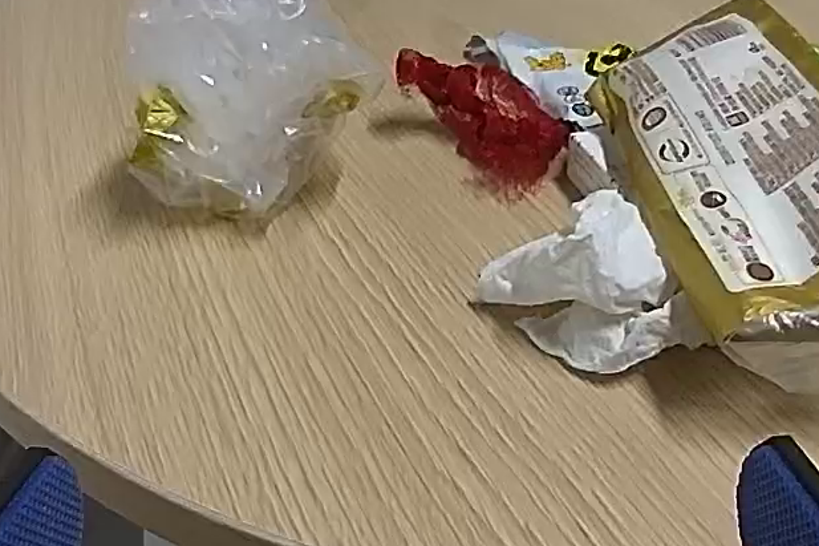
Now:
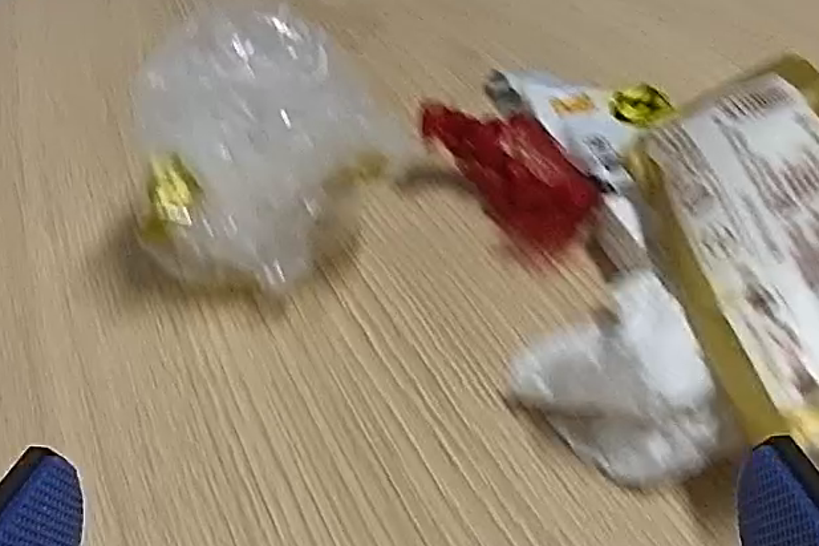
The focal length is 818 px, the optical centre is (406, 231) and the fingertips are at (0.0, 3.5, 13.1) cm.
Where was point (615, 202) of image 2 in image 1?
[581, 136]
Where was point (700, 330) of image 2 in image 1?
[656, 229]
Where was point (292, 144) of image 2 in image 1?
[271, 73]
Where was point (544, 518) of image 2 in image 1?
[507, 406]
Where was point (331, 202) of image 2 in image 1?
[308, 128]
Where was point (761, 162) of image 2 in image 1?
[715, 84]
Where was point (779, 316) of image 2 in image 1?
[731, 212]
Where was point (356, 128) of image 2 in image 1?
[330, 53]
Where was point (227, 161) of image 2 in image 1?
[211, 89]
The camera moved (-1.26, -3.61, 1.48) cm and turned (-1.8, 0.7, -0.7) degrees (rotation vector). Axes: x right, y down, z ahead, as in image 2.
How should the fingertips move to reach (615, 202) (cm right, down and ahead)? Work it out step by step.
Match in image 1: (581, 136)
Lens distortion: small
Without the rotation = (581, 136) rotated by (1.8, -0.7, 0.7) degrees = (573, 112)
Shift in y = 112 - 202 = -90 px
Pixels from centre = 112 - 231 = -119 px
Depth = (focal length * move down - pixels from centre * move ahead) / shift = (818 * (-3.61) - (-119) * 1.48) / (-90) = (-2952.98 - (-176.12)) / (-90) = -2776.86 / (-90) = 30.9 cm
Right of the camera = (x - centre x) * depth / focal length = (615 - 406) * 30.9 / 818 = 7.9 cm
Down from the camera = (y - centre y) * depth / focal length = (202 - 231) * 30.9 / 818 = -1.1 cm
Offset = (right, down, depth) - fingertips = (7.9, -1.1, 30.9) - (0.0, 3.5, 13.1) = (7.9, -4.6, 17.8) cm
If I closed now, would that point be between the fingertips? no
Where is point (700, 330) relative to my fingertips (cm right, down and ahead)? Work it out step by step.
Match in image 1: (656, 229)
Lens distortion: small
Without the rotation = (656, 229) rotated by (1.8, -0.7, 0.7) degrees = (645, 206)
Shift in y = 206 - 330 = -124 px
Pixels from centre = 206 - 231 = -25 px
Depth = (focal length * move down - pixels from centre * move ahead) / shift = (818 * (-3.61) - (-25) * 1.48) / (-124) = (-2952.98 - (-37)) / (-124) = -2915.98 / (-124) = 23.5 cm
Right of the camera ≈ 8.9 cm
Down from the camera ≈ 3.0 cm
Offset = (right, down, depth) - fingertips = (8.9, 3.0, 23.5) - (0.0, 3.5, 13.1) = (8.9, -0.5, 10.4) cm
If I closed now, would that point be between the fingertips? no
